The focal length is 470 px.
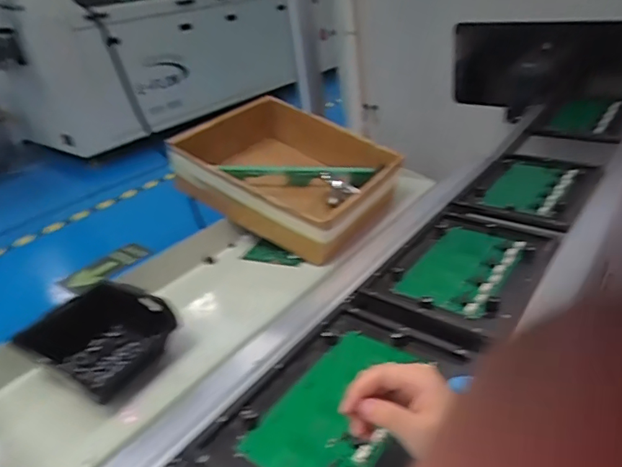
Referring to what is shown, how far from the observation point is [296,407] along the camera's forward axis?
18.70 inches

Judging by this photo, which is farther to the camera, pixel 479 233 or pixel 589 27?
pixel 589 27

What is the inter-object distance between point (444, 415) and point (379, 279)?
308mm

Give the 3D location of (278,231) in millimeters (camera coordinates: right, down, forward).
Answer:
(-46, -3, 697)

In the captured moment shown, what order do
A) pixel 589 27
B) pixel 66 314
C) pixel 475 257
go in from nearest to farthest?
1. pixel 66 314
2. pixel 475 257
3. pixel 589 27

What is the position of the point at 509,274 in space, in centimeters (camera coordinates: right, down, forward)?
(26.0, 5.4, 60.3)

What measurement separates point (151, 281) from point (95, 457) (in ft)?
0.964

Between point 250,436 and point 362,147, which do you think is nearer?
point 250,436

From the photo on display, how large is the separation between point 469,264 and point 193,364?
1.231 feet

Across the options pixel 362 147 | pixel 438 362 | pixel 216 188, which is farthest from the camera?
pixel 362 147

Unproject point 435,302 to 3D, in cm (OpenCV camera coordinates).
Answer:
(15.5, 8.5, 57.9)

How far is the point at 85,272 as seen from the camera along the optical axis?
2.268 meters

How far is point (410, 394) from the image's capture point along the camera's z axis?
0.347 metres

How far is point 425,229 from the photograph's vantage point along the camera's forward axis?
0.720 m

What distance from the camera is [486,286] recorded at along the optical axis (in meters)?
0.586

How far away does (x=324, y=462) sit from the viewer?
42.4cm

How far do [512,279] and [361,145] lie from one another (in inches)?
14.66

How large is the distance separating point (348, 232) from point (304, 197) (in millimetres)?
124

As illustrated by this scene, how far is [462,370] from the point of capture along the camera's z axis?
484 millimetres

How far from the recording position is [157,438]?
474mm

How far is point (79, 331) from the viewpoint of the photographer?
58.7 centimetres

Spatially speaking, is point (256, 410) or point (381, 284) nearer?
point (256, 410)

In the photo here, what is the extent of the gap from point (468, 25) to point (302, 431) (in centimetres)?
148.7
